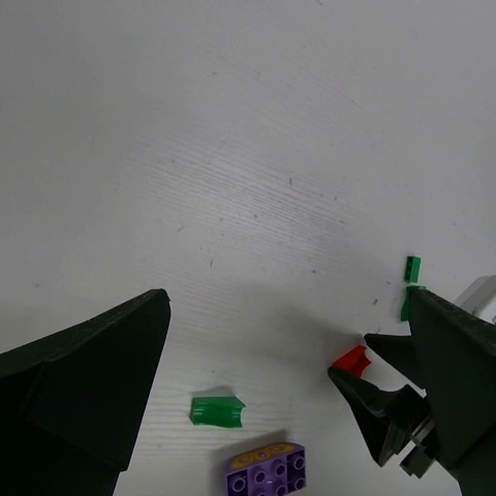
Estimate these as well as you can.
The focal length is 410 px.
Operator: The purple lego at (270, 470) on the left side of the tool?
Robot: yes
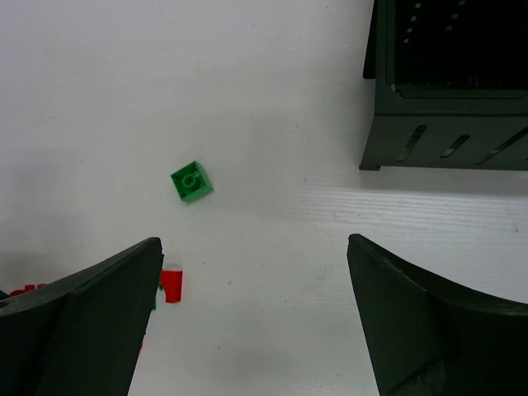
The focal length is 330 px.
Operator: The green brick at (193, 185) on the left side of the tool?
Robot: yes
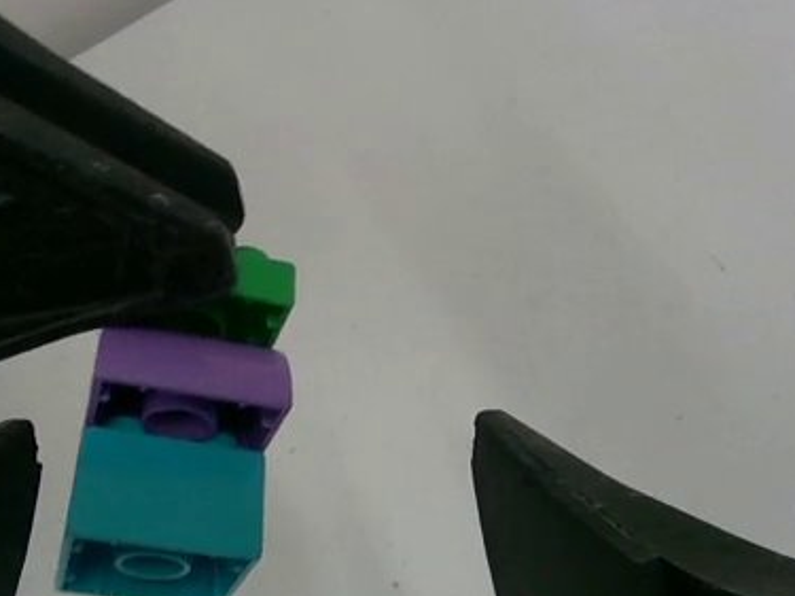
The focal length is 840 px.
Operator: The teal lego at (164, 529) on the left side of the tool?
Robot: yes
